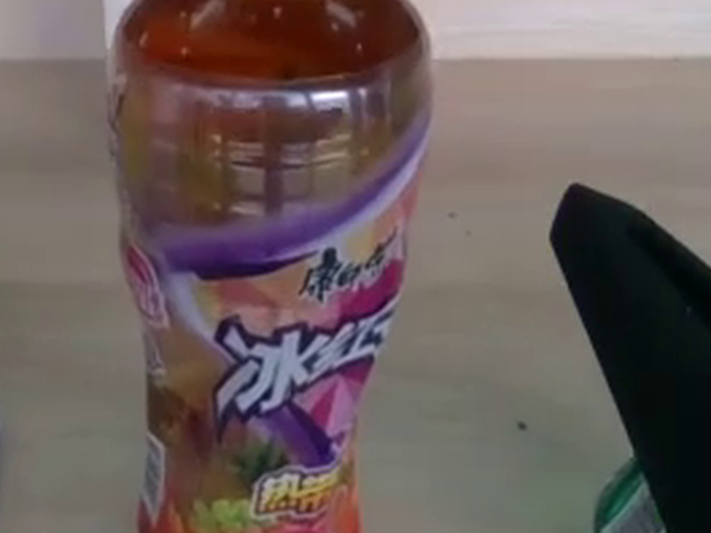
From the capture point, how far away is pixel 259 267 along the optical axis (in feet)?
0.520

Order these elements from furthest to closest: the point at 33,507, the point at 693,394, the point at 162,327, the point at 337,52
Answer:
the point at 33,507 > the point at 162,327 > the point at 337,52 > the point at 693,394

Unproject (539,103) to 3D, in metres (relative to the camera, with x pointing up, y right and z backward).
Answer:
(0.090, 0.097, -0.518)

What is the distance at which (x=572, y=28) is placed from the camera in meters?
0.548

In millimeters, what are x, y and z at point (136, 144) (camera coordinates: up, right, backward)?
(21, -38, -150)

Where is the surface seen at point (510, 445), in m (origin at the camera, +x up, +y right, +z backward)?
(-0.062, 0.051, -0.326)

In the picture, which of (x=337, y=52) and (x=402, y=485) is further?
(x=402, y=485)

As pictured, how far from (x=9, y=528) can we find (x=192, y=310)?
0.151m

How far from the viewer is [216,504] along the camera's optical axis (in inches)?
8.31

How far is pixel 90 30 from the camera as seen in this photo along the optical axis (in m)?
0.519

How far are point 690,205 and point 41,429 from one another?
1.042 feet

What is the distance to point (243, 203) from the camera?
0.486ft

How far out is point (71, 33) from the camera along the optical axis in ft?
1.703

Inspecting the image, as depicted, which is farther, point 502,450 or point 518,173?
point 518,173

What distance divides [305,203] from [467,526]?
0.179 metres

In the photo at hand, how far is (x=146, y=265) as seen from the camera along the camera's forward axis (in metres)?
0.168

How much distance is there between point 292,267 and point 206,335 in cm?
2.5

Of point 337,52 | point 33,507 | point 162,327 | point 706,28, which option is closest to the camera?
point 337,52

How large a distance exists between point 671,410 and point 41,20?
0.494 meters

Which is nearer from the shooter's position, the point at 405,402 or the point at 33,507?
the point at 33,507

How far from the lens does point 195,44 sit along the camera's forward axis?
0.136 m

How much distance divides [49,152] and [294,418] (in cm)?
31.1

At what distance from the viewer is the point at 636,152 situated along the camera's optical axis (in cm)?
48.8
